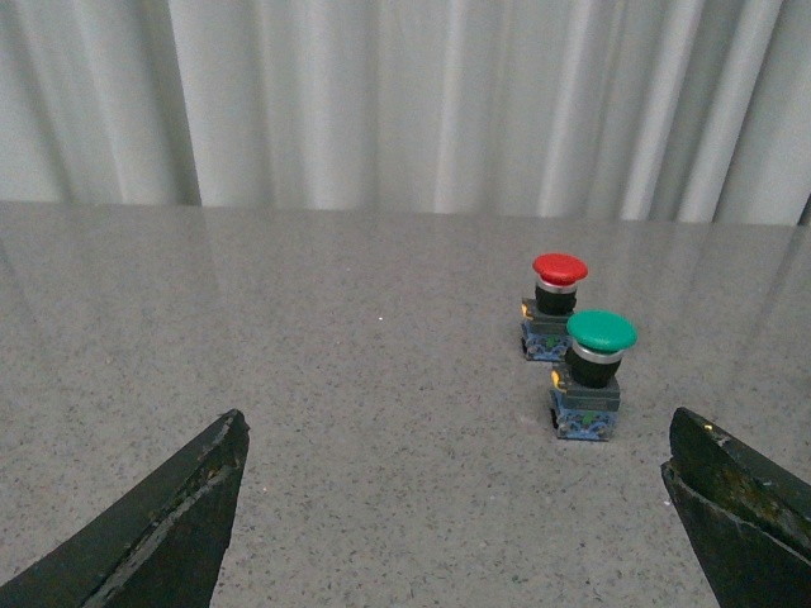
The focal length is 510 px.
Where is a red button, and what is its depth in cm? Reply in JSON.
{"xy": [559, 269], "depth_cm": 35.0}
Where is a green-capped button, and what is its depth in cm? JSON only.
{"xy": [598, 329], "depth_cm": 27.1}
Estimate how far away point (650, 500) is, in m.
0.27
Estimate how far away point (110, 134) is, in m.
0.63
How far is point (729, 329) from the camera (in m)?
0.42
